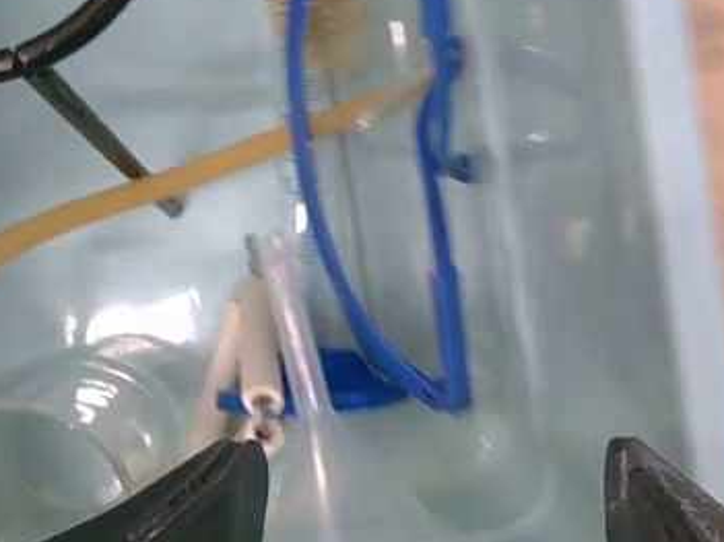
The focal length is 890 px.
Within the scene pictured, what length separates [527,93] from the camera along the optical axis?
23.3 centimetres

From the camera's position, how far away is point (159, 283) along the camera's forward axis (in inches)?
11.68

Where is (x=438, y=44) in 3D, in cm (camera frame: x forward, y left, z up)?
(22.6, -2.0, 5.7)

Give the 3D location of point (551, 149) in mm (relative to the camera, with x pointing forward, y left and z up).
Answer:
(218, -48, 30)

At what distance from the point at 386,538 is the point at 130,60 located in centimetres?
17.0

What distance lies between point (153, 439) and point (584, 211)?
0.170 metres

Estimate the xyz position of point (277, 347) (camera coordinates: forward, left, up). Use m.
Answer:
(0.293, 0.026, -0.025)

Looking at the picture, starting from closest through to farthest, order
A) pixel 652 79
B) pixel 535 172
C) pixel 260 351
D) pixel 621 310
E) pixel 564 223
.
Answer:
pixel 652 79
pixel 621 310
pixel 564 223
pixel 535 172
pixel 260 351

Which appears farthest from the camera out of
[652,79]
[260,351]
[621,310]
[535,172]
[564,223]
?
[260,351]

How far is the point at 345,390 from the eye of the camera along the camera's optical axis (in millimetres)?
277

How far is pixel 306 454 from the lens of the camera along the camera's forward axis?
29.9cm

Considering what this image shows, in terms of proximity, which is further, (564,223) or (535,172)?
(535,172)

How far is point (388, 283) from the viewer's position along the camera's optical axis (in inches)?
11.65

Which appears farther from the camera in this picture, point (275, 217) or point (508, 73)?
point (275, 217)

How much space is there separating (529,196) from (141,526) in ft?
0.570

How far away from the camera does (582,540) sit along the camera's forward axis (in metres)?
0.233

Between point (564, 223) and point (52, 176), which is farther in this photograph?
point (52, 176)

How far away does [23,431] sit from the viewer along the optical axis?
0.296m

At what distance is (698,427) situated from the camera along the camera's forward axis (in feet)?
0.523

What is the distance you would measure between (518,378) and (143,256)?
12.7 centimetres

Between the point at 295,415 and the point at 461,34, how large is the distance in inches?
5.19

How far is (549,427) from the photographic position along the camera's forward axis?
26.9cm

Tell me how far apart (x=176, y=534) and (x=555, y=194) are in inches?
5.86
